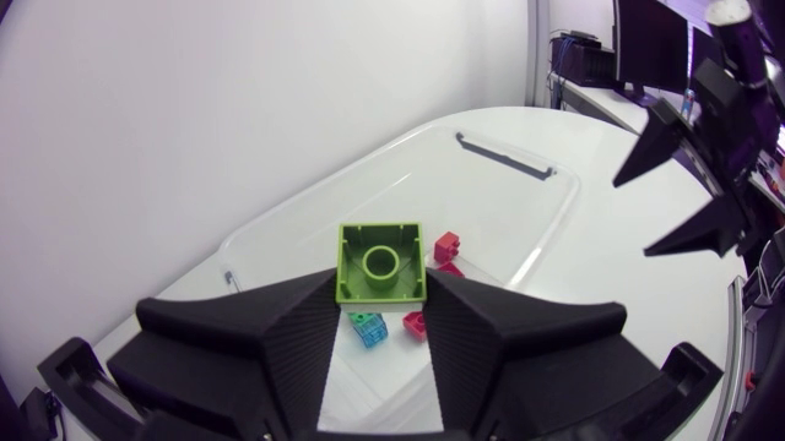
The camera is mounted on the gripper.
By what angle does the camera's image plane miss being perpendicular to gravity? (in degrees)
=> 47
